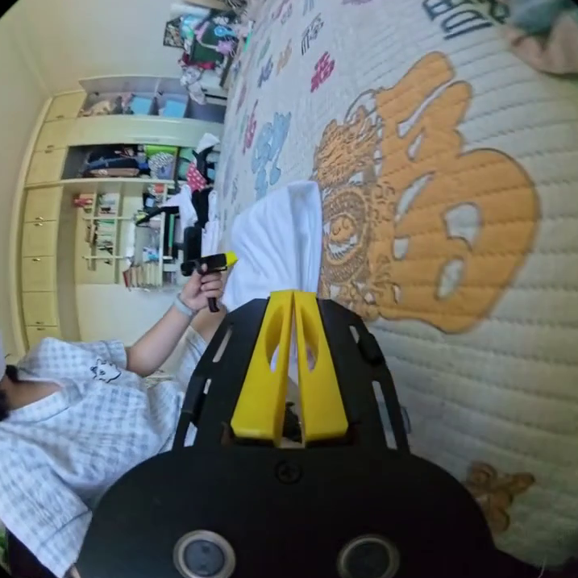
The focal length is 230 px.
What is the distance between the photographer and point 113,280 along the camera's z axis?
264.5cm

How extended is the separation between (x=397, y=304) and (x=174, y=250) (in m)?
2.943

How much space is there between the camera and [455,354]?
91mm

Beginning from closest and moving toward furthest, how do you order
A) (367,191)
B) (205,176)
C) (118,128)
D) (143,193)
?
(367,191), (205,176), (118,128), (143,193)

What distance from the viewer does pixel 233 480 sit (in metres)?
0.040

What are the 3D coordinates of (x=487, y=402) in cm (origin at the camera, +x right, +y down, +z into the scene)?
(9.2, 5.2, 7.3)

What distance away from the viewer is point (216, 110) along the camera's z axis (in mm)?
2490

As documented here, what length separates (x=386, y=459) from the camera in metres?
0.044

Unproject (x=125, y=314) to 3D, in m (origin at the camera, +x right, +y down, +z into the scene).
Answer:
(-2.362, 0.345, 2.785)

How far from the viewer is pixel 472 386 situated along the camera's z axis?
0.265ft

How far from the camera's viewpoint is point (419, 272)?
11.2cm

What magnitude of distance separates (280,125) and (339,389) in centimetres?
35.4

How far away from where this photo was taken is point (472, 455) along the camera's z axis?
7.2 cm

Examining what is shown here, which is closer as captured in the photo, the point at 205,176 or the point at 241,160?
the point at 241,160

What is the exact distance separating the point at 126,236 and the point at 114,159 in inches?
40.93

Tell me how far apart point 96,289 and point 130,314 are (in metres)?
0.635

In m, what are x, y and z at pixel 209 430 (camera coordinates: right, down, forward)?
(-0.023, 0.041, 0.057)

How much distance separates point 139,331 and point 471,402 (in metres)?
3.665

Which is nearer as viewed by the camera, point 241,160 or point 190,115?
point 241,160

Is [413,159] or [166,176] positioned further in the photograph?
[166,176]

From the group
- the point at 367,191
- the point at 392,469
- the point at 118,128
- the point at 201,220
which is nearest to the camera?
the point at 392,469

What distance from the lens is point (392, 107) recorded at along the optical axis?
118 millimetres

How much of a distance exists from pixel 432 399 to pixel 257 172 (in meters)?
0.398
